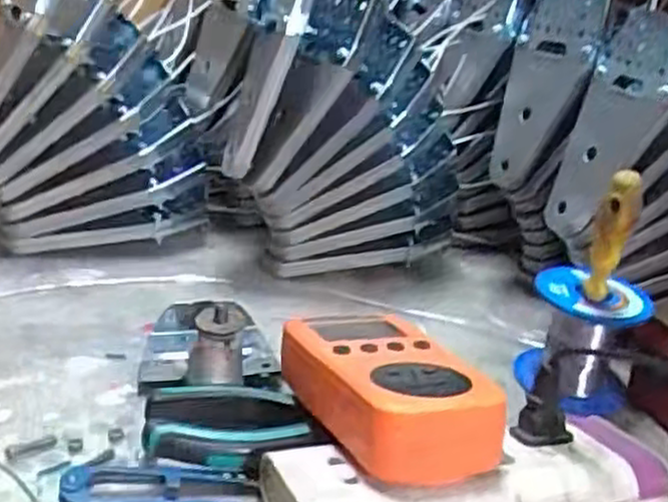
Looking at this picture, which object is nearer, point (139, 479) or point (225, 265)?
point (139, 479)

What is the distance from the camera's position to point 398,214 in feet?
1.810

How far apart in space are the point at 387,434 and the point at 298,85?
25.5 centimetres

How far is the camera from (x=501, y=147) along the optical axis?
55.6cm

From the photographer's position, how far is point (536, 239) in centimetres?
57.1

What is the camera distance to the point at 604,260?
1.368ft

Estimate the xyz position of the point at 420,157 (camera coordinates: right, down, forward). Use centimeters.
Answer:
(5.8, -6.3, 53.6)

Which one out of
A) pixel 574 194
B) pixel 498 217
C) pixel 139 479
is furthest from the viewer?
pixel 498 217

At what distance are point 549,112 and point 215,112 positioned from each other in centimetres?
22.9

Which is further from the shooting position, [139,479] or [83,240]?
[83,240]

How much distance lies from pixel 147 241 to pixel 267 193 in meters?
0.106

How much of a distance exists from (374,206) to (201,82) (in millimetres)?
163

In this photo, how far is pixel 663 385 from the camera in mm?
453

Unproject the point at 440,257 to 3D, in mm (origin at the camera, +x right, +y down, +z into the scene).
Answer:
(80, 4, 601)

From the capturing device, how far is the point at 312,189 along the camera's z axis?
1.707 feet

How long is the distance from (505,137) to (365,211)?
0.113 meters

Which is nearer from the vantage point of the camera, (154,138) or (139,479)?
(139,479)

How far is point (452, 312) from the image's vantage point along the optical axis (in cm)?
54.6

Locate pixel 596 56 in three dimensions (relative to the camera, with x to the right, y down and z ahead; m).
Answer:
(0.166, -0.123, 0.504)

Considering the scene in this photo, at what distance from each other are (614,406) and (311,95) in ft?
0.846

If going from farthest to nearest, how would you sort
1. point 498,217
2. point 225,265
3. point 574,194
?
point 498,217, point 225,265, point 574,194

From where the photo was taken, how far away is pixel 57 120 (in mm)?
514

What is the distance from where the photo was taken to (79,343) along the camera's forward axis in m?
0.445
